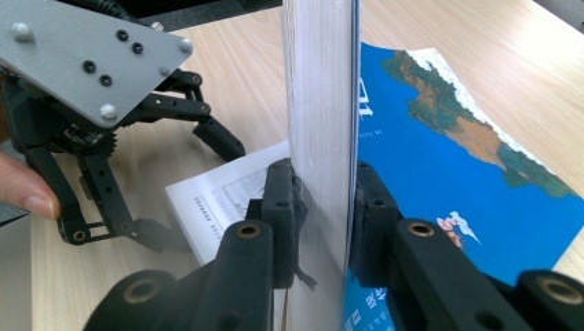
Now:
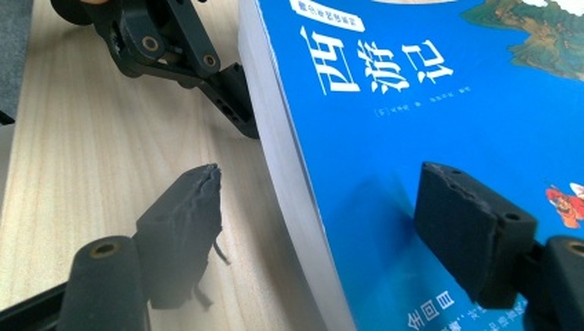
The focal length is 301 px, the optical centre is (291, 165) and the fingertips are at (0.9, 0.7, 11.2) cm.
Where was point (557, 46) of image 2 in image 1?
[434, 106]
